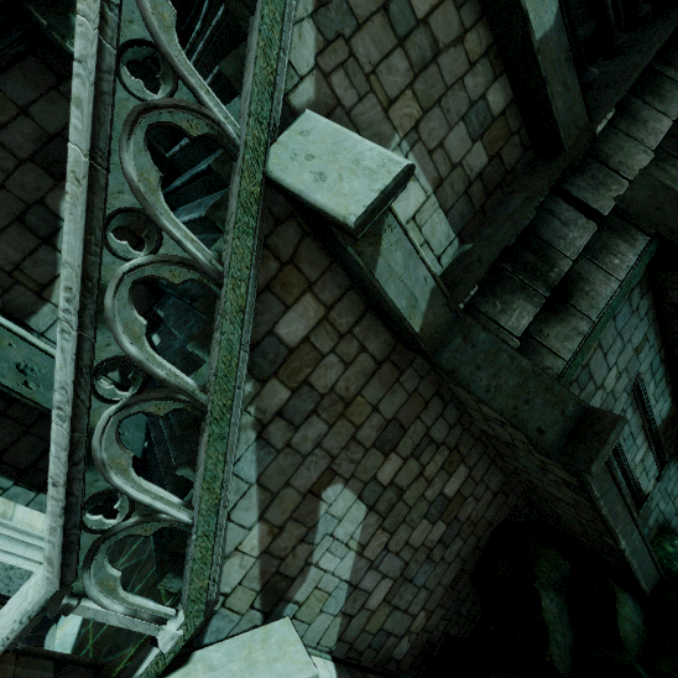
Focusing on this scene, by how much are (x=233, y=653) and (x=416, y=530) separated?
2686 mm

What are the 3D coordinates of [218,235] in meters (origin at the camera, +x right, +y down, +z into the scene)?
(-1.06, -0.91, 3.56)

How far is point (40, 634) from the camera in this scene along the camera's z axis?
21.9ft

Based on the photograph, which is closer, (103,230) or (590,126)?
(103,230)

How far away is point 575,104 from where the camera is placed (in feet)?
15.6

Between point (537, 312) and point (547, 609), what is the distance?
4600mm

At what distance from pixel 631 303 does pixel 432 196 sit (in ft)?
11.0

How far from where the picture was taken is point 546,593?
19.5ft

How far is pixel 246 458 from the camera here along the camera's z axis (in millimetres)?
3951

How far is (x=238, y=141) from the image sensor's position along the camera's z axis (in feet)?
10.5

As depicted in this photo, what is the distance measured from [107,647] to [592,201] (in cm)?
739

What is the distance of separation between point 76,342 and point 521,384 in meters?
4.13

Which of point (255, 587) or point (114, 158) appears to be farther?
point (255, 587)

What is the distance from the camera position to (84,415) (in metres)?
3.05

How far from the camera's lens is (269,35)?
3.07 m

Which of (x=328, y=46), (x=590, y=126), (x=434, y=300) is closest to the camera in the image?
(x=328, y=46)

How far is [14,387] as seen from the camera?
15.7 ft

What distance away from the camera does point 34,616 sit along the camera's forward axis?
10.0 feet

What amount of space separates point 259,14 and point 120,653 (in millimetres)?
5735

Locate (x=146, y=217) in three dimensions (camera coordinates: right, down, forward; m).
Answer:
(-1.43, -0.90, 3.03)

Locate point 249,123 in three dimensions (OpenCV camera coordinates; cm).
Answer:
(-69, -167, 312)

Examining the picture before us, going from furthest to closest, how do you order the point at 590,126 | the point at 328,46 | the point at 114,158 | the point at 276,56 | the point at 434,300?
the point at 590,126, the point at 434,300, the point at 328,46, the point at 276,56, the point at 114,158

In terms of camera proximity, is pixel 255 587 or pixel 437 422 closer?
pixel 255 587
